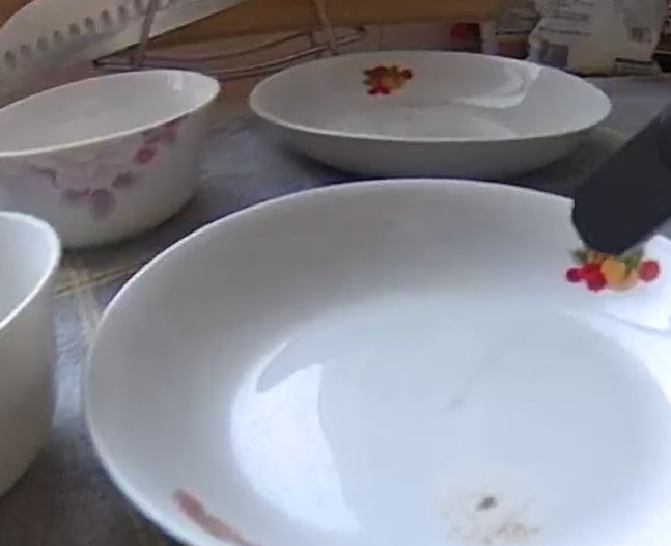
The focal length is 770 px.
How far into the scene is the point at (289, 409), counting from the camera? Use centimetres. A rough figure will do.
21
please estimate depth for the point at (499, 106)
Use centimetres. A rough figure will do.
45
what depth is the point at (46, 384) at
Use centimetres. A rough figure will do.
19
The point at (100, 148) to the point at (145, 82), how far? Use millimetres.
99
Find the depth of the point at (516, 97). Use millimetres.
443
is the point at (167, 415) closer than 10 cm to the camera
Nope
